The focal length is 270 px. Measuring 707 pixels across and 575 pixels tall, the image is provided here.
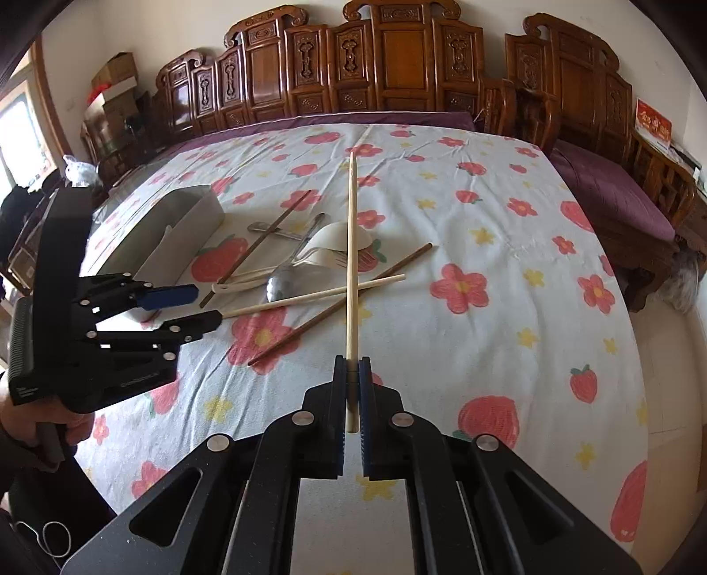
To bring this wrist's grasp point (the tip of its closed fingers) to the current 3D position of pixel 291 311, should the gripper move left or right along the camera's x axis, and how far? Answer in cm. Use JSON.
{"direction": "left", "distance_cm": 5.5}

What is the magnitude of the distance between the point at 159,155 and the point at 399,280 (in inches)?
73.57

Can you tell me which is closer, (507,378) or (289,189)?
(507,378)

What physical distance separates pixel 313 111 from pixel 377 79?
357mm

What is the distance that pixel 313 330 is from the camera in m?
0.226

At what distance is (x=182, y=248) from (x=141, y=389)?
0.227 metres

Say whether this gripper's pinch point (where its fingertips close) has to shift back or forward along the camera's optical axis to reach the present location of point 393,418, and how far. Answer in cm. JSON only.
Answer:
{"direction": "back", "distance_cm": 4.9}

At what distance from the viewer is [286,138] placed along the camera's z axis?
0.555 m

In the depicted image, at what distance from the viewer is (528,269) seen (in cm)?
23.8

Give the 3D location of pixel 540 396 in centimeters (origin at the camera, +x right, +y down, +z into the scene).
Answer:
(14.5, 7.6, 16.3)

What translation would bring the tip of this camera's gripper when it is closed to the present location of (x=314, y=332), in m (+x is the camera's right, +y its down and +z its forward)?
(-0.032, -0.008, 0.095)

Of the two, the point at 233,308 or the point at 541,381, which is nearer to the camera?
the point at 541,381

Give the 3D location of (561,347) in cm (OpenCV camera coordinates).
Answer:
(18.2, 4.3, 18.2)

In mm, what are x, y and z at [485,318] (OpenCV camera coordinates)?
(114, 17, 212)

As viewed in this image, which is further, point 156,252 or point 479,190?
point 479,190

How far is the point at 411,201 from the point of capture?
0.324 m

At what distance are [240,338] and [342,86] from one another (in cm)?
126.3

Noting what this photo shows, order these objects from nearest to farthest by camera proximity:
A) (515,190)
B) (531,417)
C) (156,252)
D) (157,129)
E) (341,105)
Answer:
1. (531,417)
2. (156,252)
3. (515,190)
4. (341,105)
5. (157,129)

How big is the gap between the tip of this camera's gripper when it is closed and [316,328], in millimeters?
103

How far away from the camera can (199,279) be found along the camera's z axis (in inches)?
11.20

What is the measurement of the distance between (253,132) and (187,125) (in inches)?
30.48

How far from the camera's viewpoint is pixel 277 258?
0.287m

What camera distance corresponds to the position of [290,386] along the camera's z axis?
0.197 metres

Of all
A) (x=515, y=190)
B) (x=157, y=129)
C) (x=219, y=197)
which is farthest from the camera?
(x=157, y=129)

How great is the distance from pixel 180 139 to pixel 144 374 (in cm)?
198.3

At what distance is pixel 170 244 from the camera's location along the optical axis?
0.268 m

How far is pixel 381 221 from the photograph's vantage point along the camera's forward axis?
30.5 cm
